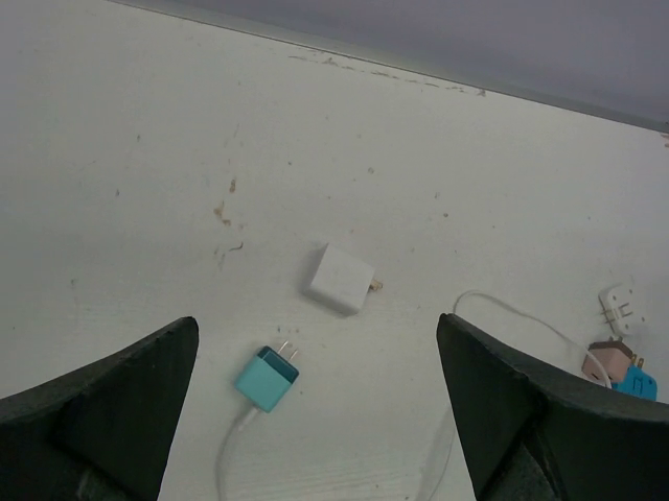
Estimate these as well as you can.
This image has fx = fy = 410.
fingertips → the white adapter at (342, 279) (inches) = 10.0
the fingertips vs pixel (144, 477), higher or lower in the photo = higher
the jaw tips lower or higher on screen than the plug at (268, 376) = higher
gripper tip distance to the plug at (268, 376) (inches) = 8.9
